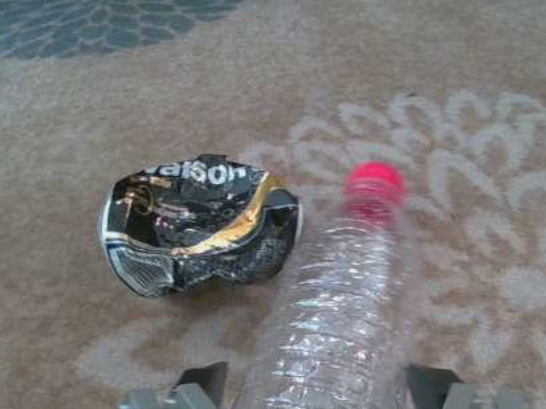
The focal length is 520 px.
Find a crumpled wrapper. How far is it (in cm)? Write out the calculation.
Position in the image: (198, 240)
Edge pixels: (99, 238), (303, 207)
Size in pixels = sqrt((303 - 99)^2 + (238 - 207)^2) = 206 px
Physical size ≈ 10.0 cm
Depth = focal length * physical size / size in pixels = 520 * 10.0 / 206 = 25.2 cm
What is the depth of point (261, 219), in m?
0.26
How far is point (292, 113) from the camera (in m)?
0.42
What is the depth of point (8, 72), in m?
0.50
